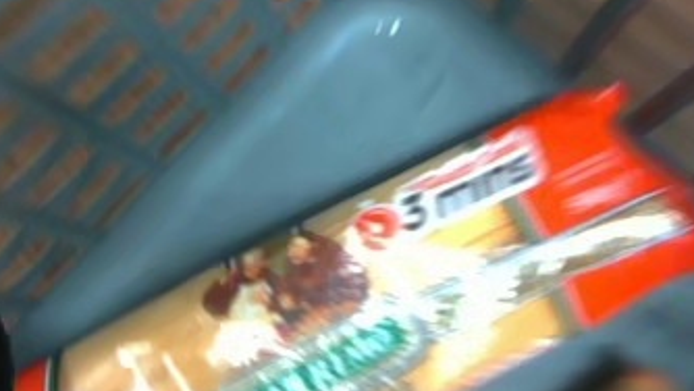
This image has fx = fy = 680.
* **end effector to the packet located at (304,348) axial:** 10.9 cm.
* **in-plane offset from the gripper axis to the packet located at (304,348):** 1.8 cm left and 11.0 cm down.
